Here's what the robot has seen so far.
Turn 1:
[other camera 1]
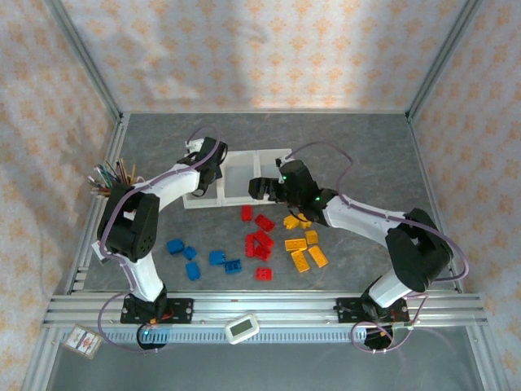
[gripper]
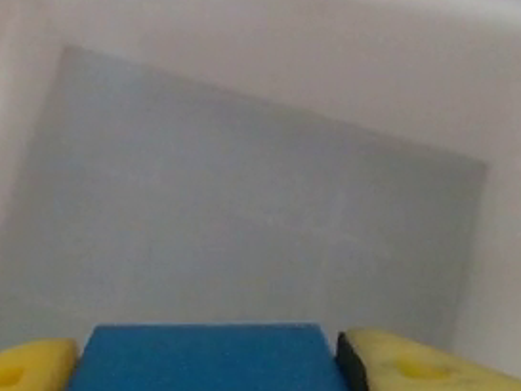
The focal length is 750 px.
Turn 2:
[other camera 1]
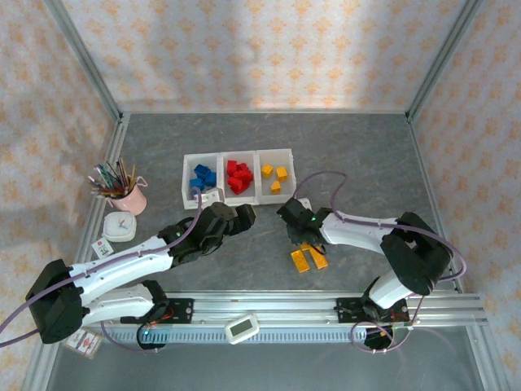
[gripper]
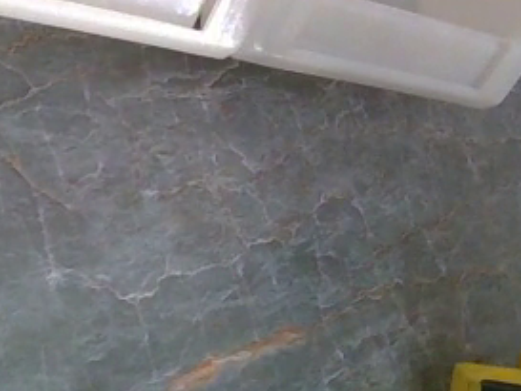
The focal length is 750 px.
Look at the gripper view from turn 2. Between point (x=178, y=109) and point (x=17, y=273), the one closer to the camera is point (x=17, y=273).
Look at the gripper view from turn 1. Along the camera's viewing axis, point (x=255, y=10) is 113mm out.
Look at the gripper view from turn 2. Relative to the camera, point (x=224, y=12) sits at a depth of 209mm.
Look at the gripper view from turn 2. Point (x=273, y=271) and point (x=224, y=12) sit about 92mm from each other.
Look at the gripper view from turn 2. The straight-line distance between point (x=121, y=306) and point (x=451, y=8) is 177mm.
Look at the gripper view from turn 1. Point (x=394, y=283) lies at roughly 167mm from the camera.
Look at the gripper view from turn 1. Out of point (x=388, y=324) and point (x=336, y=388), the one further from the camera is point (x=388, y=324).
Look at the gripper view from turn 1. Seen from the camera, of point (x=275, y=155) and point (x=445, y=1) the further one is point (x=275, y=155).
